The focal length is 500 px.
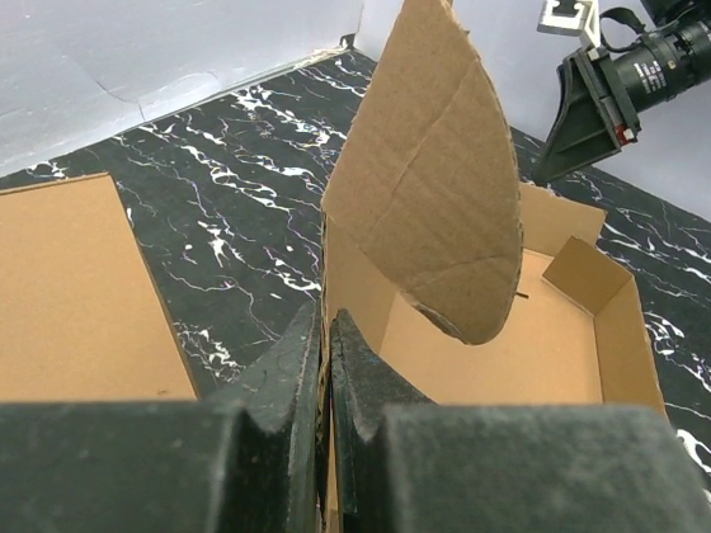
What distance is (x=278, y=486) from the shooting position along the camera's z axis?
0.165 feet

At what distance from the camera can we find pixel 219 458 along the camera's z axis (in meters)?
0.033

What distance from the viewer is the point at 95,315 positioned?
30.1 centimetres

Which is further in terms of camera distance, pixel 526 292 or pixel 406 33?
pixel 526 292

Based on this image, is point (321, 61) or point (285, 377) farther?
point (321, 61)

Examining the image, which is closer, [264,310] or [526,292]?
[264,310]

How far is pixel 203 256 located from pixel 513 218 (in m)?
0.378

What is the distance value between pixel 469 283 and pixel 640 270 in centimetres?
49.6

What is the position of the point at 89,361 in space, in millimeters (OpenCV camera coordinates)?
(-153, 54, 279)

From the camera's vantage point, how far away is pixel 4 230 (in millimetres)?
336

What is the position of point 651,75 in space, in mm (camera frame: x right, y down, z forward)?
(226, -146, 383)

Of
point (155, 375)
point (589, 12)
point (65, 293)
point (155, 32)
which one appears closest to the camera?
point (155, 375)

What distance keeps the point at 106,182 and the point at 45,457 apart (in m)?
0.410

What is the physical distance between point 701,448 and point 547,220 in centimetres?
22.2

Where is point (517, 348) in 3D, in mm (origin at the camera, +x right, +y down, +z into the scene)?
(134, 68, 419)

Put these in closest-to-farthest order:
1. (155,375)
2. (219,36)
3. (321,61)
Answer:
(155,375)
(219,36)
(321,61)

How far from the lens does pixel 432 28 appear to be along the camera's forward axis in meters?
0.093

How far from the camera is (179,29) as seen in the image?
569 millimetres

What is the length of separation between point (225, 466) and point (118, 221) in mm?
370

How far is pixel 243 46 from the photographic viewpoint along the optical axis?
0.658 meters

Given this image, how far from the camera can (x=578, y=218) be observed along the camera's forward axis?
1.559ft

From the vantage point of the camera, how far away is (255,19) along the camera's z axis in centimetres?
65.3

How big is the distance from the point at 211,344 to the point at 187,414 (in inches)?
14.03
